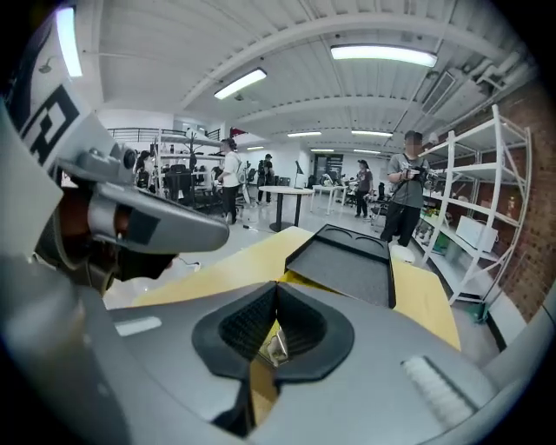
the spot at column 280, row 202 depth (from camera) = 509 cm.
the spot at column 287, row 102 depth from viewpoint = 640 cm.
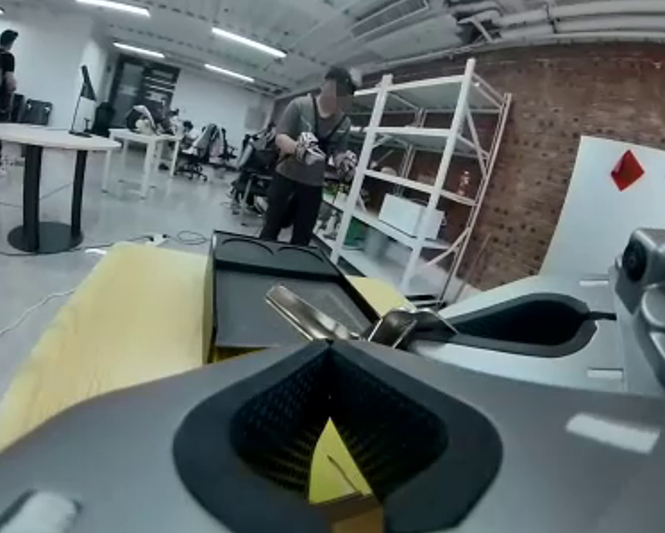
the spot at column 394, row 235 depth (from camera) = 488 cm.
the spot at column 546, row 102 depth from viewpoint = 358 cm.
